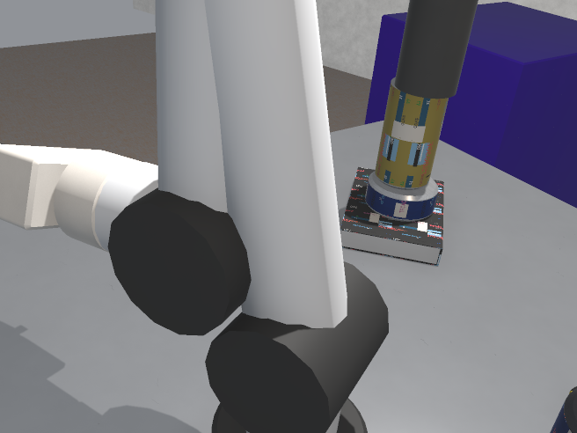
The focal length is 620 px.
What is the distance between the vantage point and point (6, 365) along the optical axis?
1.713 ft

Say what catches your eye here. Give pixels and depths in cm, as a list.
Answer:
- mug (435,40): 62.2 cm
- can (401,200): 72.3 cm

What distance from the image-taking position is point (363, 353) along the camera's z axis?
1.284ft

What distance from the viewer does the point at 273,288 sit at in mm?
354

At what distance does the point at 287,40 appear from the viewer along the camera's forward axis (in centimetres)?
30.2

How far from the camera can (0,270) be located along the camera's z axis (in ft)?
2.078

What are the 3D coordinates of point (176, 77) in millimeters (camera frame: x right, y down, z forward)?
(-58, -71, 318)

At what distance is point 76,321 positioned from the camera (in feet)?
1.894

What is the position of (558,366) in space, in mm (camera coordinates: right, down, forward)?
(254, 141, 584)

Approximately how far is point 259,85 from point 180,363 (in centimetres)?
31.8

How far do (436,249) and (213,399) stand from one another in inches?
12.62

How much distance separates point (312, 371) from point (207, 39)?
18.7 cm

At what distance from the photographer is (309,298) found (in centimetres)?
35.8

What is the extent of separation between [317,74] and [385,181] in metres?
0.427

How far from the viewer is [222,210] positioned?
1.145 feet
